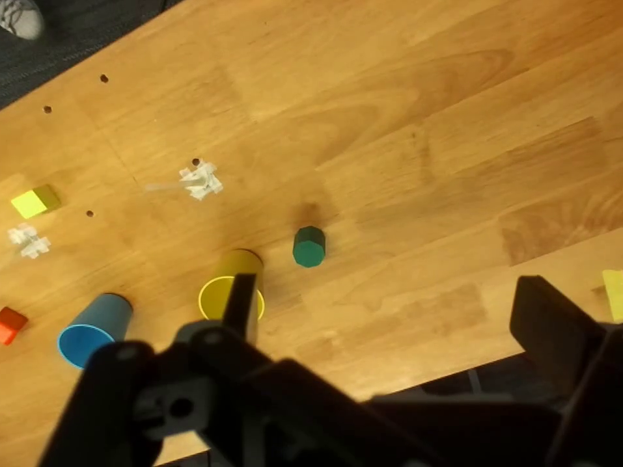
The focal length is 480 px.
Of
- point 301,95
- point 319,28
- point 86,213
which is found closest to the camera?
point 319,28

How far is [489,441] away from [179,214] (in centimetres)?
54.8

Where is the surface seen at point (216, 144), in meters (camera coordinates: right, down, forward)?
(-0.111, -0.103, 0.550)

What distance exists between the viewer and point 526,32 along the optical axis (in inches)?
19.26

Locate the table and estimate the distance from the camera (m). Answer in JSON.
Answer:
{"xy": [429, 162], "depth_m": 0.555}

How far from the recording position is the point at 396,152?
55.0 centimetres

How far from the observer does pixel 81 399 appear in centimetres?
9.1

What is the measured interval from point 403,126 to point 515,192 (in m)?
0.158

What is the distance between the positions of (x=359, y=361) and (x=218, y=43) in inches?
18.44

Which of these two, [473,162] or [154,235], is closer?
[473,162]

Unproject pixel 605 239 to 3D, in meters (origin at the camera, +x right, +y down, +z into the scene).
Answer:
(0.358, 0.007, 0.597)

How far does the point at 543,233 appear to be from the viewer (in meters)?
0.596

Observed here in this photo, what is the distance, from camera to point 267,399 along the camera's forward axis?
0.087 m

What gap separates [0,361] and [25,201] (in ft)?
1.046

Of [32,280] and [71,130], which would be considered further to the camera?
[32,280]

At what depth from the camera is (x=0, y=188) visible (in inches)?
22.93

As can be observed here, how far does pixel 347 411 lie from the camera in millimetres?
84

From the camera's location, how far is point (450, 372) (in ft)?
2.319
